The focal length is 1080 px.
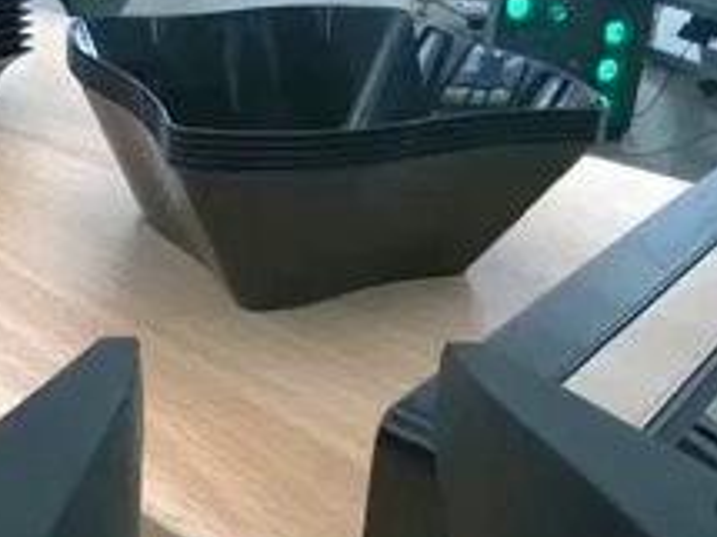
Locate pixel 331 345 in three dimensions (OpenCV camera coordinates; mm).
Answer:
(-6, 14, 208)

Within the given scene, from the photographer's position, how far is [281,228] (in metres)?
0.199

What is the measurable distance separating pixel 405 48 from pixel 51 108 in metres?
0.118

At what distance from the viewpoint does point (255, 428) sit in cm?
17.6

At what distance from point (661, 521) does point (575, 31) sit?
3.469 metres

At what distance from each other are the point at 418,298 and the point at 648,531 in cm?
16.4

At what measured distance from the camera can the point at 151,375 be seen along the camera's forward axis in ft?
0.626

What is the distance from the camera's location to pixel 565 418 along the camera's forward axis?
90 mm

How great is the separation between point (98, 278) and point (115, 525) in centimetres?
13.9

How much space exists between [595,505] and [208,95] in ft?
0.651

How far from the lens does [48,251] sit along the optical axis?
231mm

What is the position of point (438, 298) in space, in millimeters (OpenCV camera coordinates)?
(16, 6, 235)

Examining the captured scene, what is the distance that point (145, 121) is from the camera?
195 millimetres

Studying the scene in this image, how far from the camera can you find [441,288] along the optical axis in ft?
0.787

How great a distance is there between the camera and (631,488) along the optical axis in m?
0.078

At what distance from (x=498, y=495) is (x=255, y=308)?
12.7cm

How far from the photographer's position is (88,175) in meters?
0.277

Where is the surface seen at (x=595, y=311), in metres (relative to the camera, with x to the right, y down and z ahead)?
(0.034, 0.006, 0.170)
